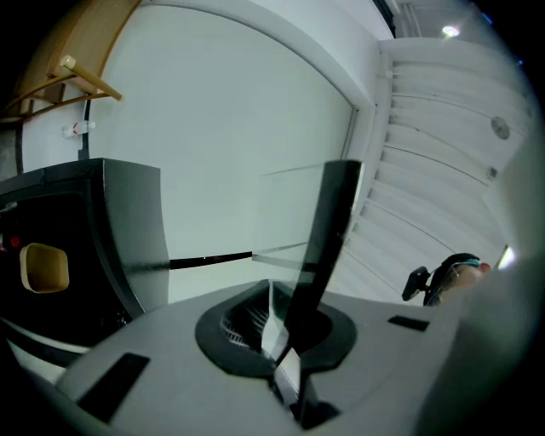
Question: Can you tell me which is farther away, the surface at 250,143 or the surface at 370,151?
Answer: the surface at 370,151

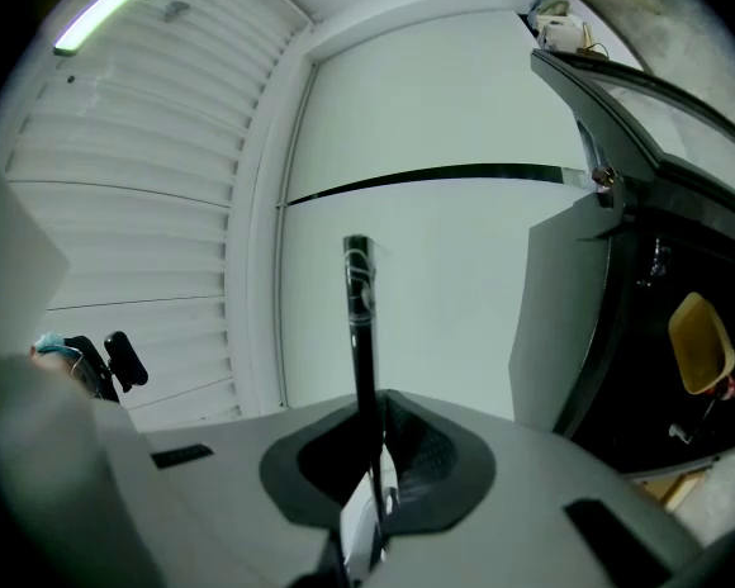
Question: Can you tell me which is farther away, the surface at 463,223 or the surface at 226,186?
Answer: the surface at 226,186

